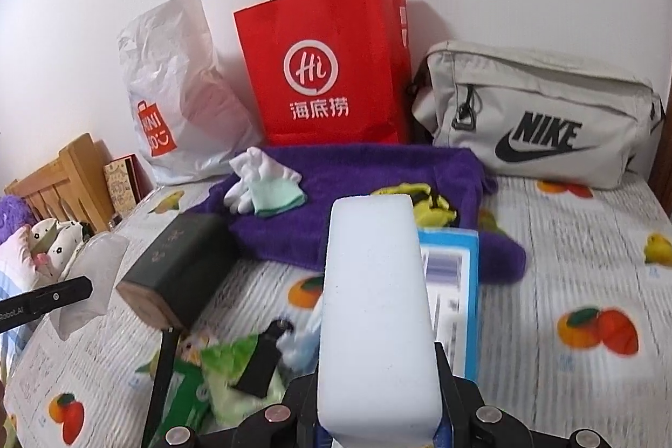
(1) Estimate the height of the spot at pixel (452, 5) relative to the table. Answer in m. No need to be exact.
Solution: 0.23m
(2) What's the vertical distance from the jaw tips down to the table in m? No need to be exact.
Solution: 0.11m
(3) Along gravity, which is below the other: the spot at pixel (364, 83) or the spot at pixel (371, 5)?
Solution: the spot at pixel (364, 83)
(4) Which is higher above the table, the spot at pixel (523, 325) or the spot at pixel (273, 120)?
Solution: the spot at pixel (273, 120)
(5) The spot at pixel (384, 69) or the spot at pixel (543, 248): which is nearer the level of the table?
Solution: the spot at pixel (543, 248)
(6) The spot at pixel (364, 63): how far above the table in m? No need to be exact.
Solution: 0.16m
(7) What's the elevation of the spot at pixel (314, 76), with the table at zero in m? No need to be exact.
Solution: 0.14m
